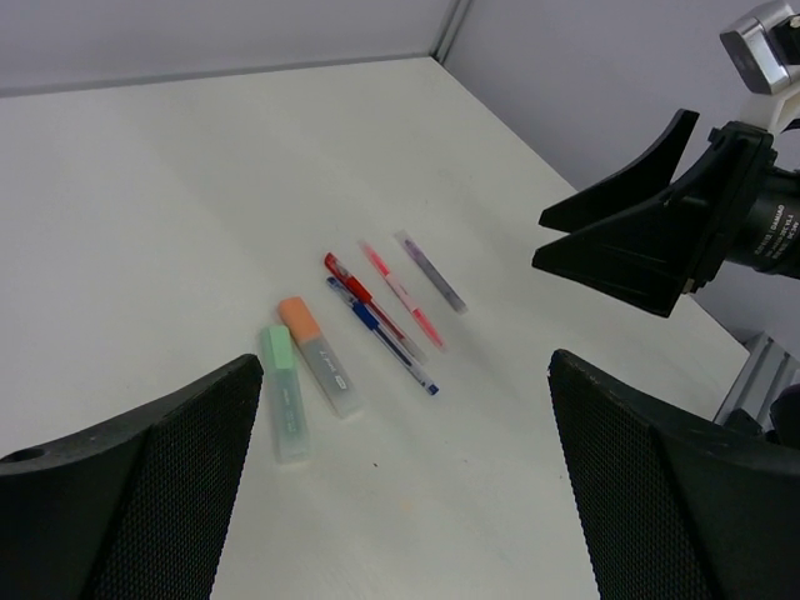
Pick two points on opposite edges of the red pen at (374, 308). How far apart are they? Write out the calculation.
True size ≈ 14.4 cm
Edge pixels: (325, 256), (424, 360)
Size in the image = sqrt((424 - 325)^2 + (360 - 256)^2) = 144 px
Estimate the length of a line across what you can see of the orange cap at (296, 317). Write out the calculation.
True size ≈ 4.4 cm
Edge pixels: (285, 298), (310, 339)
Size in the image = sqrt((310 - 285)^2 + (339 - 298)^2) = 48 px
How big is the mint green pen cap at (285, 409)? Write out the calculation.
True size ≈ 11.7 cm
Edge pixels: (271, 326), (295, 461)
Size in the image = sqrt((295 - 271)^2 + (461 - 326)^2) = 137 px
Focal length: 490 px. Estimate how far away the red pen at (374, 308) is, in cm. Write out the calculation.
Depth = focal length * true size / size in the image = 490 * 14.4 / 144 = 49.0 cm
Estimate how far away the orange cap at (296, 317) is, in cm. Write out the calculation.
Depth = focal length * true size / size in the image = 490 * 4.4 / 48 = 44.9 cm
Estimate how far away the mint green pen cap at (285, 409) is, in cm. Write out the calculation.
Depth = focal length * true size / size in the image = 490 * 11.7 / 137 = 41.8 cm
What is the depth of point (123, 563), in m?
0.08
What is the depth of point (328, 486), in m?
0.37
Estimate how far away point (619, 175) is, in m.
0.35
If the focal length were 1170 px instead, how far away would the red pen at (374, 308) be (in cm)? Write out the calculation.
Depth = focal length * true size / size in the image = 1170 * 14.4 / 144 = 117.0 cm
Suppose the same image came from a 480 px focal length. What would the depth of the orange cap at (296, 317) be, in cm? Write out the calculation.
Depth = focal length * true size / size in the image = 480 * 4.4 / 48 = 44.0 cm
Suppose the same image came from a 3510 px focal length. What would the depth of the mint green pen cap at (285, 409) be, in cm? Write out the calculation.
Depth = focal length * true size / size in the image = 3510 * 11.7 / 137 = 299.8 cm
